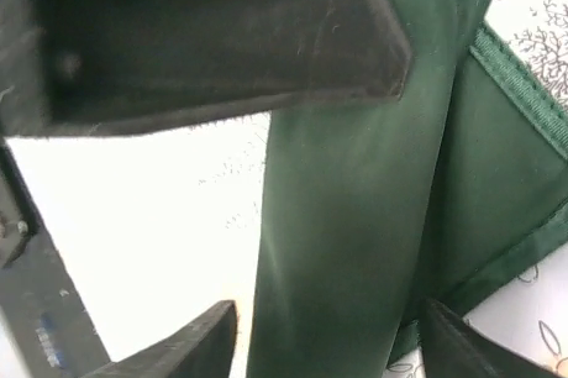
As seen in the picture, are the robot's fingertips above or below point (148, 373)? In the picture, the robot's fingertips are above point (148, 373).
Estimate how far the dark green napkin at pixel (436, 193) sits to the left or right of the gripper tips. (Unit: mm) Roughly 32 millimetres to the right for the dark green napkin at pixel (436, 193).
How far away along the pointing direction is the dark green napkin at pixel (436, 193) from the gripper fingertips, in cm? Close to 2.3 centimetres.
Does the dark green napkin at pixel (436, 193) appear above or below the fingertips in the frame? The dark green napkin at pixel (436, 193) appears above the fingertips in the frame.
